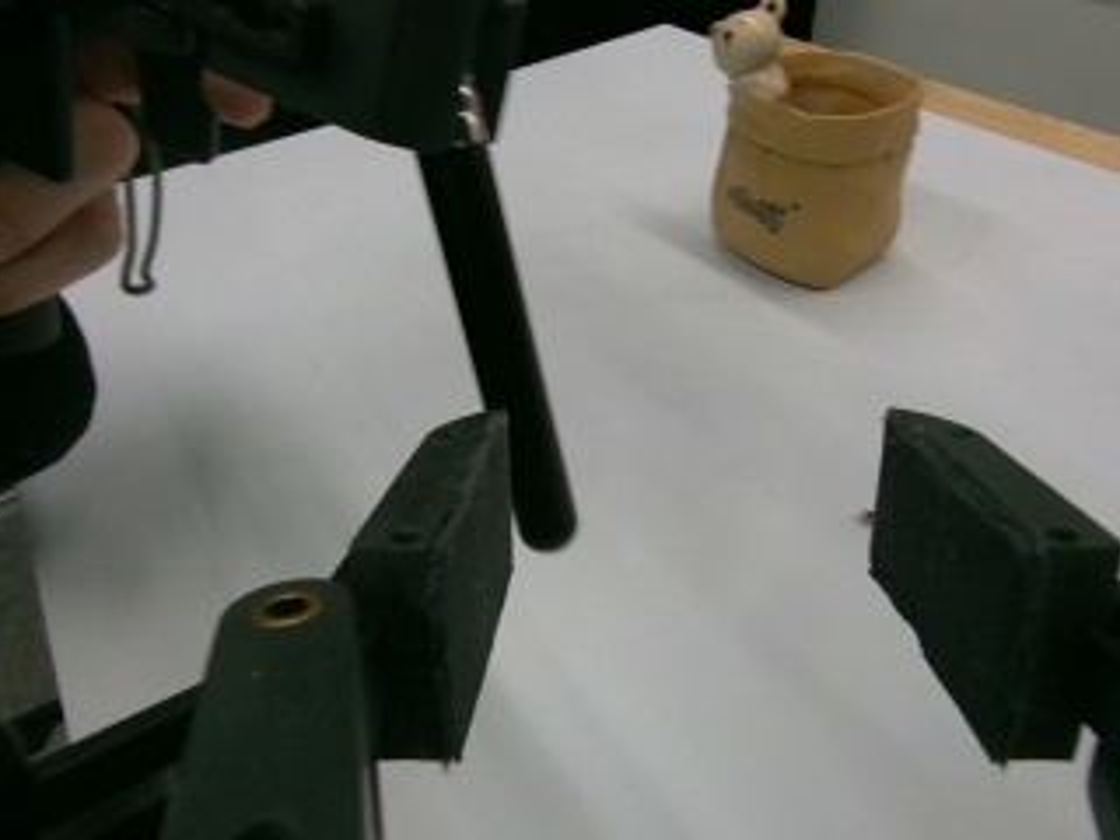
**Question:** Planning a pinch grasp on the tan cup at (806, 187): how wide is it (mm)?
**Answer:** 75

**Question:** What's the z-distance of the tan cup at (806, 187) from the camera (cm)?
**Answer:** 30.4

